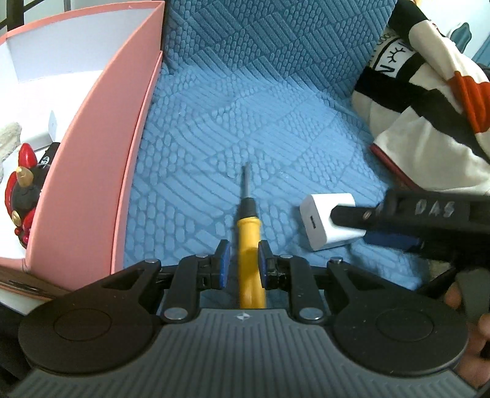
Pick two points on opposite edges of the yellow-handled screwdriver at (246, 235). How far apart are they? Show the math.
Actual size ≈ 1.6 cm
Endpoints: (238, 236), (259, 235)
Size in the image = √((259 − 238)² + (236 − 235)²) = 21 px
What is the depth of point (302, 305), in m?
0.064
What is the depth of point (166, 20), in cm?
25.0
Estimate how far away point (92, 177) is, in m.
0.104
